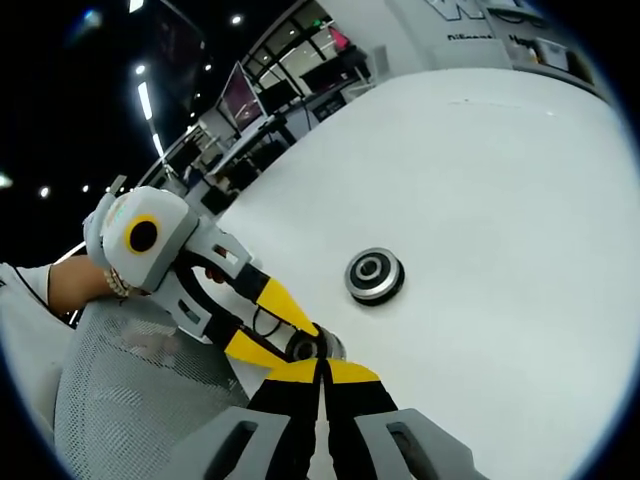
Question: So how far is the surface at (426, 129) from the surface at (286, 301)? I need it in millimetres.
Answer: 326 mm

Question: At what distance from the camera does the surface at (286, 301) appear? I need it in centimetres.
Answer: 13.3 cm

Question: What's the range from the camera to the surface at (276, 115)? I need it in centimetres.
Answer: 56.0 cm

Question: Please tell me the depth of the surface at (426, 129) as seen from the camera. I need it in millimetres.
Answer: 265 mm

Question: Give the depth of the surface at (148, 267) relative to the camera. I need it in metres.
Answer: 0.108 m

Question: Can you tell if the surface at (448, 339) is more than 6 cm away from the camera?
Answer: Yes

